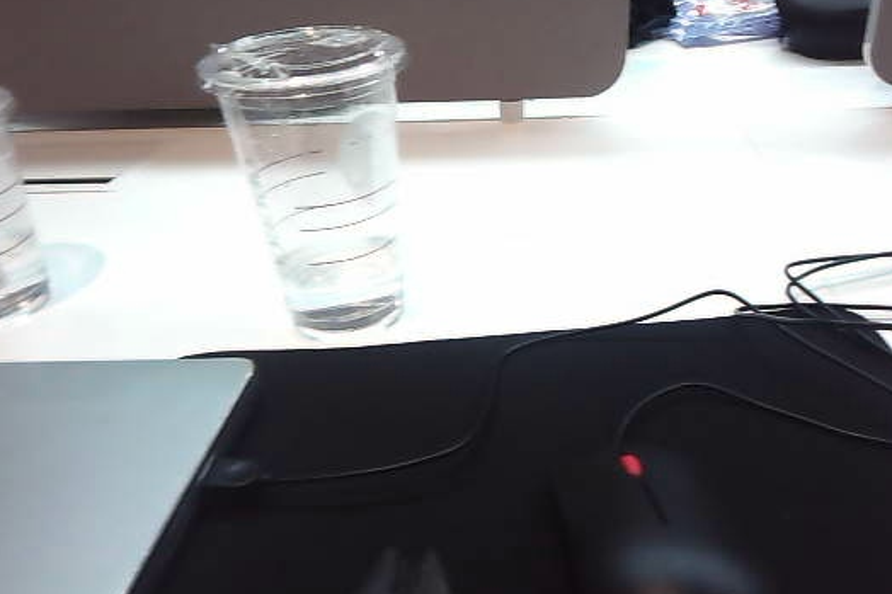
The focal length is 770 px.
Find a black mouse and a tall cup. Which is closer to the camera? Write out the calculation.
Black mouse: pixel (664, 577), depth: about 23.1 cm
Tall cup: pixel (315, 186), depth: about 36.2 cm
Compare the depths: 23.1 < 36.2
Answer: black mouse
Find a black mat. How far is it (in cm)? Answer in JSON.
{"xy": [817, 562], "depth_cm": 26.9}
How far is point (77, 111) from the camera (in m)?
0.753
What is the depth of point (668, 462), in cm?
28.7
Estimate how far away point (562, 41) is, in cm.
66.6
